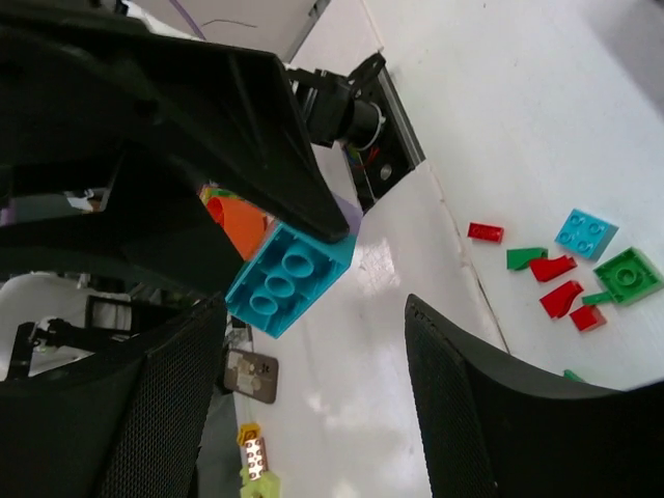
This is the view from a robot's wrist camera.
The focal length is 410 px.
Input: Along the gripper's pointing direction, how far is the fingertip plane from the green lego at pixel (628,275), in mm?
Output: 100 millimeters ahead.
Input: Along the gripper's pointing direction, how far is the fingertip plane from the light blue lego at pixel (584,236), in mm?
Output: 139 millimeters ahead.
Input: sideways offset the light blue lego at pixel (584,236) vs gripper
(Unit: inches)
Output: Close to 8.3 inches to the right.
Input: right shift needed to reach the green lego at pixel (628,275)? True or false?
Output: True.
